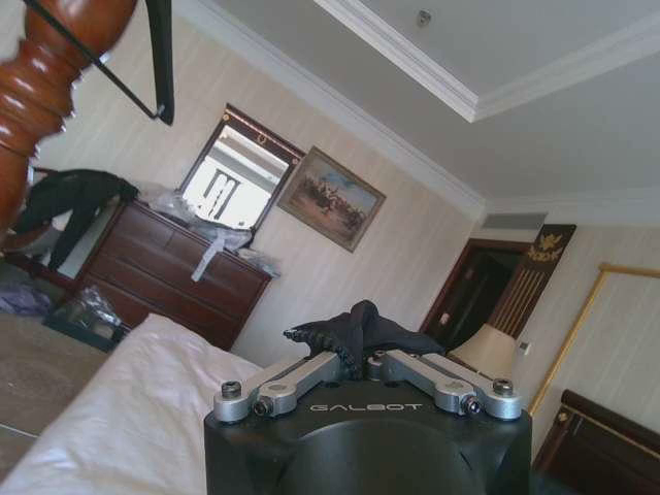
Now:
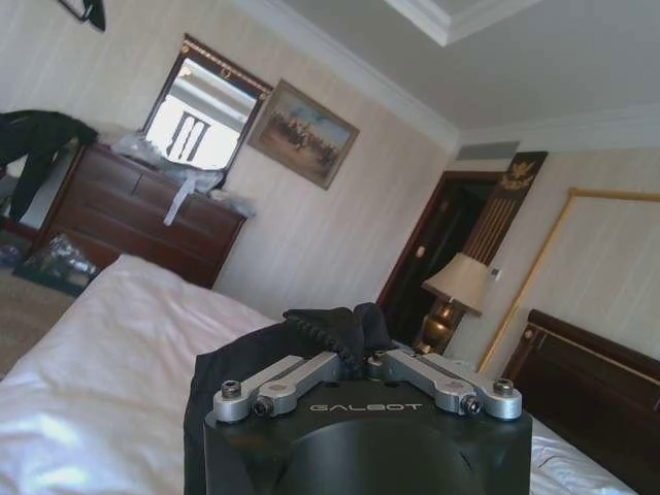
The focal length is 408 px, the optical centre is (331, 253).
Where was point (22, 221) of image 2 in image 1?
[58, 270]
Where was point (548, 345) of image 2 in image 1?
[584, 431]
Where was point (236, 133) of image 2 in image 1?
[266, 193]
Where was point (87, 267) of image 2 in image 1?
[113, 319]
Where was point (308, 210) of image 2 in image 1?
[333, 272]
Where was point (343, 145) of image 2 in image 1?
[370, 210]
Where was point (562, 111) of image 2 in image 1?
[590, 187]
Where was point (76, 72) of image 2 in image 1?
[125, 135]
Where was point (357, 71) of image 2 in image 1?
[386, 141]
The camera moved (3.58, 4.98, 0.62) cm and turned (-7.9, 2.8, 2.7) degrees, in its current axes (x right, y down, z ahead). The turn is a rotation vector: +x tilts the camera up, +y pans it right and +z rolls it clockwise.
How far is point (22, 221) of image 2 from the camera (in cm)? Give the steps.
Match in image 1: (58, 270)
Lens distortion: small
Without the rotation = (58, 270) rotated by (7.9, -2.8, -2.7) degrees = (27, 227)
Parallax in y = 227 - 221 = 6 px, too small to triangulate
Depth by eye ≈ 263.6 cm
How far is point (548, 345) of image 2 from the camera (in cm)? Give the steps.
Match in image 1: (584, 431)
Lens distortion: small
Without the rotation = (584, 431) rotated by (7.9, -2.8, -2.7) degrees = (553, 353)
Parallax in y = 353 - 345 = 8 px, too small to triangulate
Depth by eye ≈ 221.4 cm
